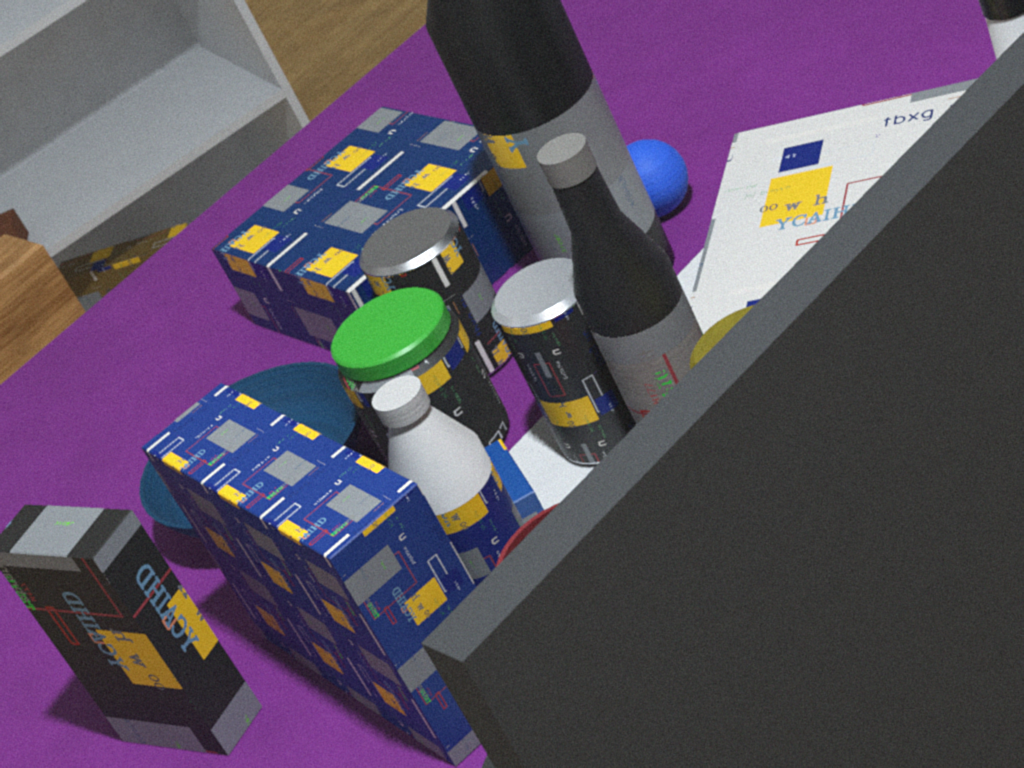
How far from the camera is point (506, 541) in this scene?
4.336 feet

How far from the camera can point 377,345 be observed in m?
1.461

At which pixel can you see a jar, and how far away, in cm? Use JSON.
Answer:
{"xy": [421, 351], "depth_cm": 144.9}

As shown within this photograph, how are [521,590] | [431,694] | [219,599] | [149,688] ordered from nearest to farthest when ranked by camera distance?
[521,590], [431,694], [149,688], [219,599]

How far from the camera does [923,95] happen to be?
5.373 ft

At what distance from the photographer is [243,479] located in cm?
128.8

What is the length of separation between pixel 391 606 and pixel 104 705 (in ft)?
0.879

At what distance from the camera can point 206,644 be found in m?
1.357

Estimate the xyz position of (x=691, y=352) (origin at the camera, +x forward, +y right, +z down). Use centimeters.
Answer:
(135.6, 10.7, -1.9)

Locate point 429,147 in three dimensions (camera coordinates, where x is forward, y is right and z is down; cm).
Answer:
(171.5, -6.2, -17.8)

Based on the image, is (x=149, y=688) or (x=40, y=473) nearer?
(x=149, y=688)

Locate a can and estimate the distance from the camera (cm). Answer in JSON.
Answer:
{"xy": [562, 360], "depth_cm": 139.8}

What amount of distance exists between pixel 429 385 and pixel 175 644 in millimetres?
242

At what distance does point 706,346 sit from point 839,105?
432 mm

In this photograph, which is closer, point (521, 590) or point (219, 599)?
point (521, 590)

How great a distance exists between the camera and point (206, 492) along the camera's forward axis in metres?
1.309

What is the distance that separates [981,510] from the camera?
830 mm

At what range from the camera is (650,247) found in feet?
4.363

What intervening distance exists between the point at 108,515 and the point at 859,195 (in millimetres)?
575
